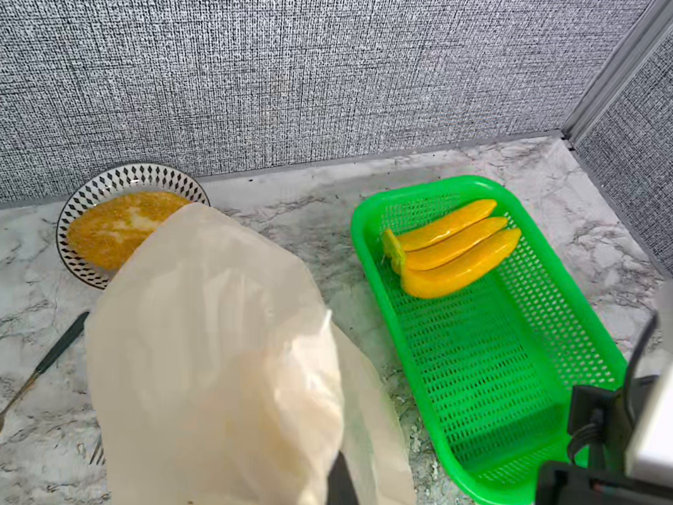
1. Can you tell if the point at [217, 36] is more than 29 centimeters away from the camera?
Yes.
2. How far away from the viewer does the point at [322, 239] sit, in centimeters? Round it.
66
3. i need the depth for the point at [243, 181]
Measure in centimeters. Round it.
68
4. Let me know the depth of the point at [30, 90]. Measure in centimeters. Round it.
51
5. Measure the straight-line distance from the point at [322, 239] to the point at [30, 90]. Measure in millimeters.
434
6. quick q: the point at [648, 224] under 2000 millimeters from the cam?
Yes.
